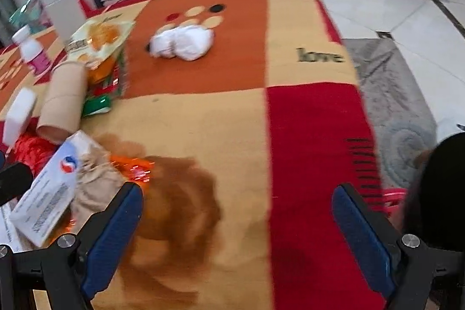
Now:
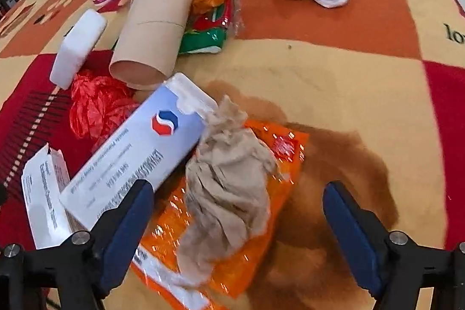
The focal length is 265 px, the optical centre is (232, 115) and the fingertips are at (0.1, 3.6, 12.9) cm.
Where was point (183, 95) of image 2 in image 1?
[79, 145]
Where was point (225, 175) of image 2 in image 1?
[89, 190]
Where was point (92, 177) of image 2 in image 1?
[27, 202]
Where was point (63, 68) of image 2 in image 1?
[10, 133]
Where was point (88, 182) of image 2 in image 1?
[25, 206]
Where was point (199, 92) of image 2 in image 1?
[90, 142]
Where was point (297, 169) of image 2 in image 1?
[147, 187]
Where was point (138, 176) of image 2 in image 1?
[54, 200]
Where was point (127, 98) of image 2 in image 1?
[50, 151]
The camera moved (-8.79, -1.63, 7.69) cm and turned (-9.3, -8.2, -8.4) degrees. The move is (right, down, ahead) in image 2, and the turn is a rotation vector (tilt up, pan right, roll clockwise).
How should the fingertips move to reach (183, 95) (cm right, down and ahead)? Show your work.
In image 1: (79, 145)
Lens distortion: too large to triangulate
Estimated depth ~ 18.4 cm
Right of the camera = (x - centre x) * depth / focal length = (183 - 232) * 18.4 / 265 = -3.4 cm
Down from the camera = (y - centre y) * depth / focal length = (95 - 115) * 18.4 / 265 = -1.4 cm
From the fingertips = (right, down, depth) - fingertips = (-3.4, -1.4, 18.4) - (0.1, 3.6, 12.9) = (-3.5, -5.0, 5.5) cm
Would the fingertips close on that exact spot? no
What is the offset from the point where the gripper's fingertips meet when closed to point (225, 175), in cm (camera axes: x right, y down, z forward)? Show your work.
In image 1: (89, 190)
Lens distortion: too large to triangulate
Estimated depth ~ 12.5 cm
Right of the camera = (x - centre x) * depth / focal length = (225 - 232) * 12.5 / 265 = -0.3 cm
Down from the camera = (y - centre y) * depth / focal length = (175 - 115) * 12.5 / 265 = 2.8 cm
From the fingertips = (right, down, depth) - fingertips = (-0.3, 2.8, 12.5) - (0.1, 3.6, 12.9) = (-0.4, -0.8, -0.4) cm
Would the fingertips close on that exact spot? yes
